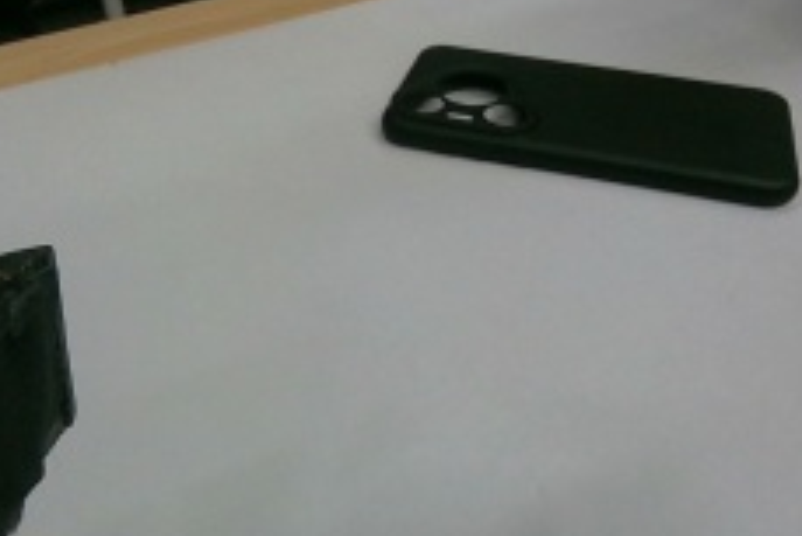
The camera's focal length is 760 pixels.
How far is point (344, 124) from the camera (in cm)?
33.3
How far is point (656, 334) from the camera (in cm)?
23.9
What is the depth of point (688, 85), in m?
0.33
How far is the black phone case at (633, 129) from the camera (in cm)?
30.2
